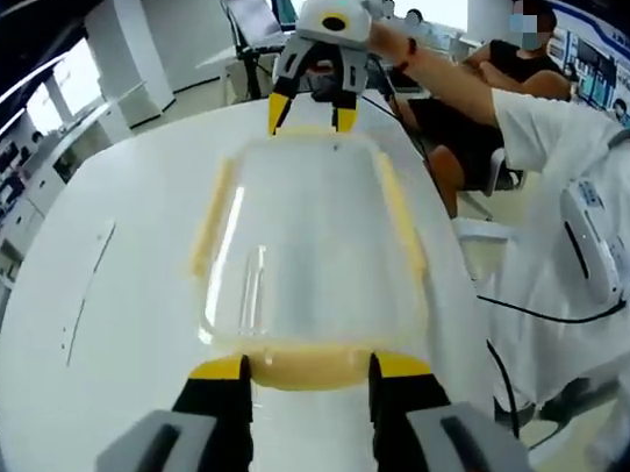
1. how far away is the surface at (398,64) from the camera in this shot
A rough figure will do. Reply in plain English.
Maybe 283 millimetres.
2. The surface at (216,44) — depth? A rough figure will do. Reply in plain English.
Roughly 2959 millimetres from the viewpoint.
3. Compute the depth difference, the surface at (116,136) minus the surface at (194,386). A rough figure will do. Reply in plain English.
Something like 1859 millimetres.
4. What distance separates the surface at (344,277) from the camera? A rough figure will do. Reply in plain English.
About 205 millimetres from the camera.
